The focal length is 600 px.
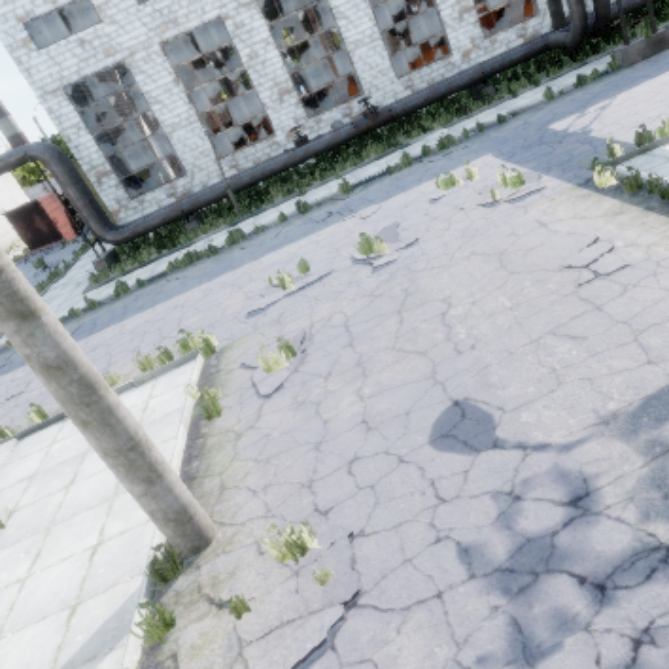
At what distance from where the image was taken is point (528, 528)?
5176mm

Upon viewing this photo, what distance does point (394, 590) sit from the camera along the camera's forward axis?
528 cm

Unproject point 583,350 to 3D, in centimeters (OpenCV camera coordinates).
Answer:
(306, 21, 709)

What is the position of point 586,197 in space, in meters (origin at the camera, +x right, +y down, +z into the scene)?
(4.88, -2.62, 11.25)

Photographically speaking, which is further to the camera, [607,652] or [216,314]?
[216,314]

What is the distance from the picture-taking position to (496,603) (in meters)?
4.68

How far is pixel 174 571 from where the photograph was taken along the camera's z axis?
6.84 metres

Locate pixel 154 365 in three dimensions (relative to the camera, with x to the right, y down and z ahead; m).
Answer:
(-3.76, 0.71, 13.41)

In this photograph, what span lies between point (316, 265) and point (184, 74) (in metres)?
35.2

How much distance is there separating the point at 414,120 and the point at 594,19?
27.1 feet

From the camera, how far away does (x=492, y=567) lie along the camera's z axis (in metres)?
4.99

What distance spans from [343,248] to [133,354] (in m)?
5.57

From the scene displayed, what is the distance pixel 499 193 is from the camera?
537 inches

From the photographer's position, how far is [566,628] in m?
4.22

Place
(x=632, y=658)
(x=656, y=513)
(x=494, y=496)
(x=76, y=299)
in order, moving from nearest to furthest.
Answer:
(x=632, y=658)
(x=656, y=513)
(x=494, y=496)
(x=76, y=299)

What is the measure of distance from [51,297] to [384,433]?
74.7 feet

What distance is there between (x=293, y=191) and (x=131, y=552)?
714 inches

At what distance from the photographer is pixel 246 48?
90.6ft

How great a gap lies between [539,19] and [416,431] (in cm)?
2765

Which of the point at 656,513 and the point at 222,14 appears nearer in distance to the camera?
the point at 656,513

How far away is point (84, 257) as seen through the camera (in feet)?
108

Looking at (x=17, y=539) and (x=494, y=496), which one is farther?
(x=17, y=539)

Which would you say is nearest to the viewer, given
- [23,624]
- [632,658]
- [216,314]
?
[632,658]
